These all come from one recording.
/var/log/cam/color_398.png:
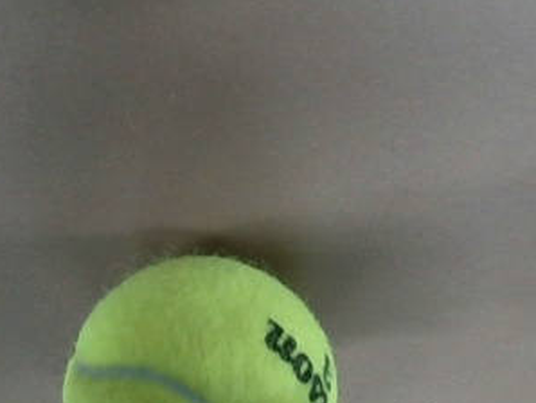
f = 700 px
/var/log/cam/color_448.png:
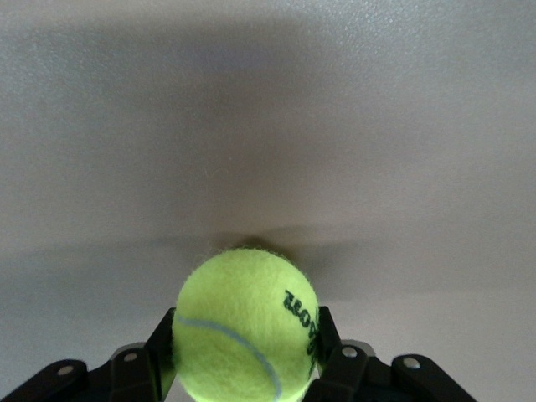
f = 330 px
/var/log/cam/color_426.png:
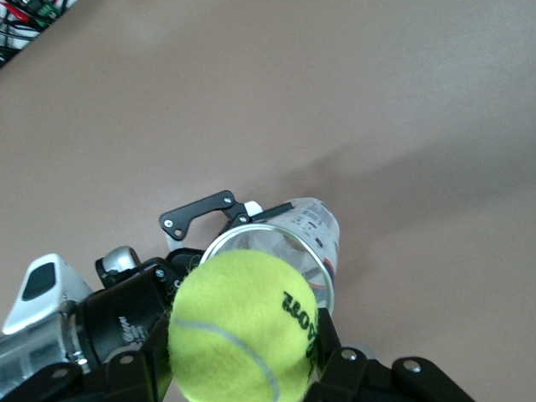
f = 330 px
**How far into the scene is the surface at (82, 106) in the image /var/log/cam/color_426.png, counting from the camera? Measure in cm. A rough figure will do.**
44

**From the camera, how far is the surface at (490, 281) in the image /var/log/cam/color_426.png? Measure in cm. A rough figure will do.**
35

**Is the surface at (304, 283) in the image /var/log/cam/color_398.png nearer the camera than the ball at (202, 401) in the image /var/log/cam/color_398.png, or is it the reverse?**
ball at (202, 401) in the image /var/log/cam/color_398.png

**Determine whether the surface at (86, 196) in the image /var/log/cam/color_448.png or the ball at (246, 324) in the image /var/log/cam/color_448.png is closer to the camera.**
ball at (246, 324) in the image /var/log/cam/color_448.png

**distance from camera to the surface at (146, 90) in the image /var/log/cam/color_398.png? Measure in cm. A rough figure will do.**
17

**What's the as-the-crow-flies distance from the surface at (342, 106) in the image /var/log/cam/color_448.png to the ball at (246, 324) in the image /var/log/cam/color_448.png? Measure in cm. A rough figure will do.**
9

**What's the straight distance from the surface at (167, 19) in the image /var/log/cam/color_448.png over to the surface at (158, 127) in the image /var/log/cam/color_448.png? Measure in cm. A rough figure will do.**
4

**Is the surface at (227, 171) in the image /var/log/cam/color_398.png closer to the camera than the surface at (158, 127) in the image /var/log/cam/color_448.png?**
no

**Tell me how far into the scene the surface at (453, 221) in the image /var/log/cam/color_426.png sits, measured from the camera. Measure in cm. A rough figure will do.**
35

